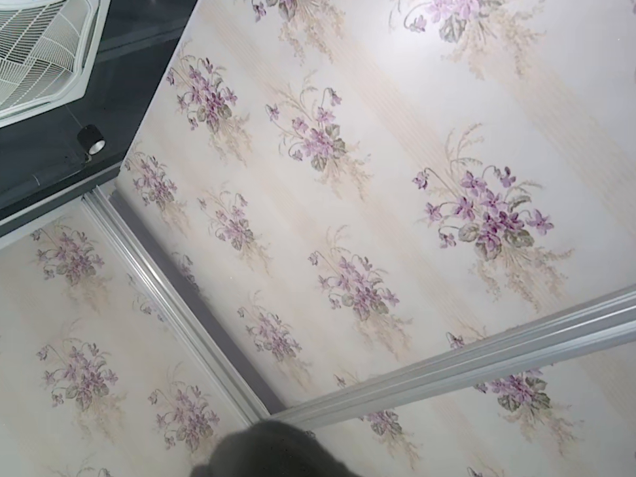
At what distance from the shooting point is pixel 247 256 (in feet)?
2.566

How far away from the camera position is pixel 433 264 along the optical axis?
2.025 ft

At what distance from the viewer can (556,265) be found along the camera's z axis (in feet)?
1.785

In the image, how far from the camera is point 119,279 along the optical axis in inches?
31.70

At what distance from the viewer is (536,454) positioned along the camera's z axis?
2.154 feet

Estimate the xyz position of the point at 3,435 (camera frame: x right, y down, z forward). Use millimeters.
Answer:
(-483, 288, 588)

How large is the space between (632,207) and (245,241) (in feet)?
1.638

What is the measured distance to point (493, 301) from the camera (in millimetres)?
597

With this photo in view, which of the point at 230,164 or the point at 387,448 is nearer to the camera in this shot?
the point at 230,164

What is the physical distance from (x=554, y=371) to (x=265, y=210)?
1.373 ft

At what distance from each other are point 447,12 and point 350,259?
321 mm

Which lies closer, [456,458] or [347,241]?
[347,241]

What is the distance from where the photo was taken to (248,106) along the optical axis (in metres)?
0.646

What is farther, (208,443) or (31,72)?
(31,72)

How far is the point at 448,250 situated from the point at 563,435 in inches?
9.91

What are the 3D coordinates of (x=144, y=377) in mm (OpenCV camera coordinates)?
(-321, 242, 766)

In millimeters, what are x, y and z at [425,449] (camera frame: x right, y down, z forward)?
(157, 313, 760)

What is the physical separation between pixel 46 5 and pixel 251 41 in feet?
5.893

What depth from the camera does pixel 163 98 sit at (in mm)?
713

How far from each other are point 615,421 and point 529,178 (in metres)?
0.280

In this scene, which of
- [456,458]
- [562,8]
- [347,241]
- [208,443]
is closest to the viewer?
[562,8]

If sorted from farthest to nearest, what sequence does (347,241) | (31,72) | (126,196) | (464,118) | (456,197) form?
(31,72), (126,196), (347,241), (456,197), (464,118)

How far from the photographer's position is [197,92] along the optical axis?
2.217ft
